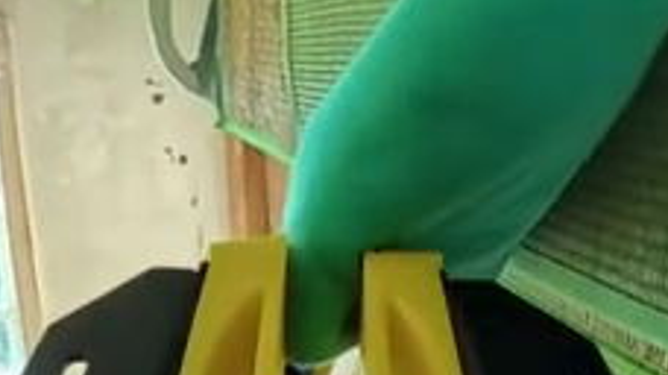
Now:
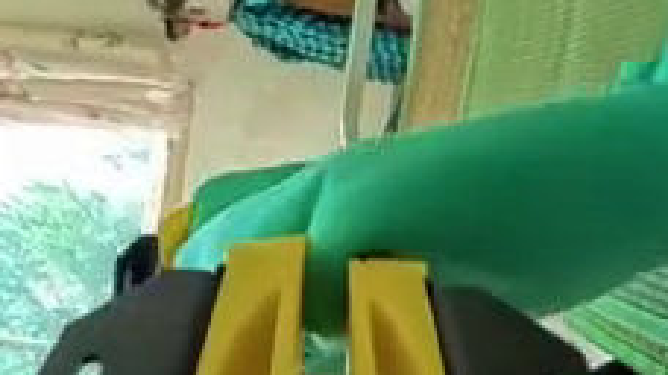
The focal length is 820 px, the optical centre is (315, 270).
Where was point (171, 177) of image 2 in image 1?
[2, 115]
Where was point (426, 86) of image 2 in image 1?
out of view
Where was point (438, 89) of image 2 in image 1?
out of view
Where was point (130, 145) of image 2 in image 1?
out of view
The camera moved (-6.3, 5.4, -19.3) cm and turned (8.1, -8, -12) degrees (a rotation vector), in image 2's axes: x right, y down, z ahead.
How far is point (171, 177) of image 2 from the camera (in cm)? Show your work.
In image 1: (2, 115)
Lens distortion: too large to triangulate
Depth ≈ 330.0 cm
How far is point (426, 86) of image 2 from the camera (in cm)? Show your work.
In image 1: out of view, so can't triangulate
Depth ≈ 118.0 cm
